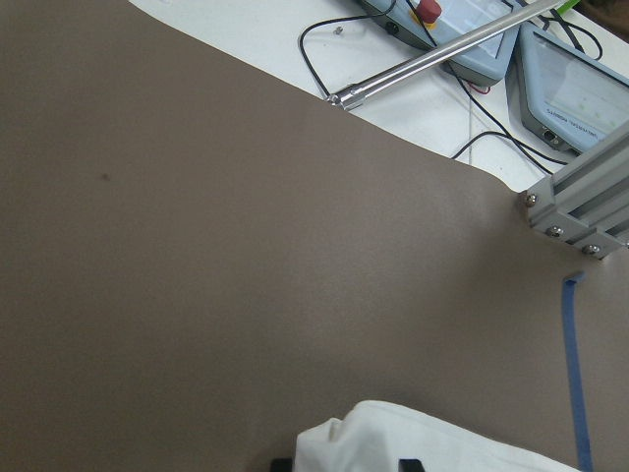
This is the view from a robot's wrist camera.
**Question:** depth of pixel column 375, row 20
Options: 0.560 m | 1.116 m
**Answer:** 0.560 m

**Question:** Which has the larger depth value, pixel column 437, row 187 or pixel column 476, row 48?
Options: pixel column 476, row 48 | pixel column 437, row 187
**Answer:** pixel column 476, row 48

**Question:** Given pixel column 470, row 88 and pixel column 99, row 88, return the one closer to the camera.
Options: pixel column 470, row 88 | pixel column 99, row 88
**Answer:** pixel column 99, row 88

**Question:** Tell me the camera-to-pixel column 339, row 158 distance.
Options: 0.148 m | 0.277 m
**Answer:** 0.277 m

